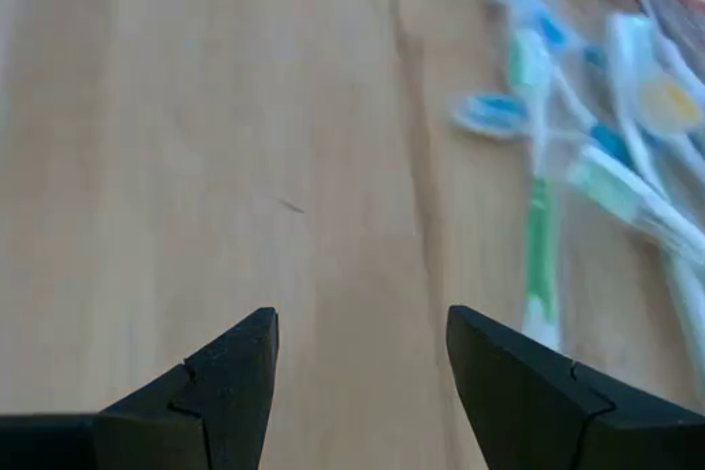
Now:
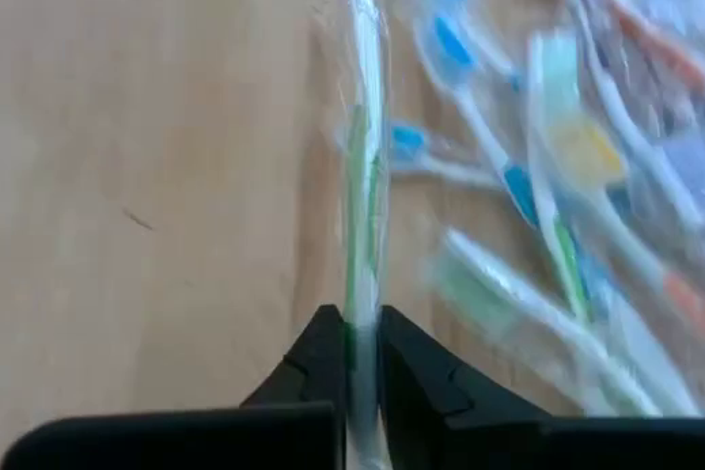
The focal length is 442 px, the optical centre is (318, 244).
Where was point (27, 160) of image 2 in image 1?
[197, 170]
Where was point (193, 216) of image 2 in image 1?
[335, 200]
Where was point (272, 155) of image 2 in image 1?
[385, 143]
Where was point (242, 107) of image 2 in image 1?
[354, 106]
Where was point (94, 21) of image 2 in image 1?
[218, 45]
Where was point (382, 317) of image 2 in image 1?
on the gripper
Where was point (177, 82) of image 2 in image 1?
[297, 90]
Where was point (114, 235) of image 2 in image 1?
[278, 222]
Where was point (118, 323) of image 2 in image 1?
[297, 288]
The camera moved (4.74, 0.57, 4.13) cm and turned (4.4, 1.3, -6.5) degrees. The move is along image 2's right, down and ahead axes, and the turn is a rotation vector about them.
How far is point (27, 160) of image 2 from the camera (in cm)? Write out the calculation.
Match in image 1: (197, 170)
Lens distortion: small
Corrected for the turn = (197, 170) rotated by (-4.4, -1.3, 6.5) degrees = (195, 190)
Shift in x = 195 - 27 = 168 px
Pixels from centre = 195 - 318 = -123 px
Depth = (focal length × move right - pixels from centre × move ahead) / shift = (442 × 4.74 - (-123) × 4.13) / 168 = (2095.08 - (-507.99)) / 168 = 2603.07 / 168 = 15.5 cm
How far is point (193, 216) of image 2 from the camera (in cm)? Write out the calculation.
Match in image 1: (335, 200)
Lens distortion: small
Corrected for the turn = (335, 200) rotated by (-4.4, -1.3, 6.5) degrees = (328, 236)
Shift in x = 328 - 193 = 135 px
Pixels from centre = 328 - 318 = 10 px
Depth = (focal length × move right - pixels from centre × move ahead) / shift = (442 × 4.74 - 10 × 4.13) / 135 = (2095.08 - 41.3) / 135 = 2053.78 / 135 = 15.2 cm
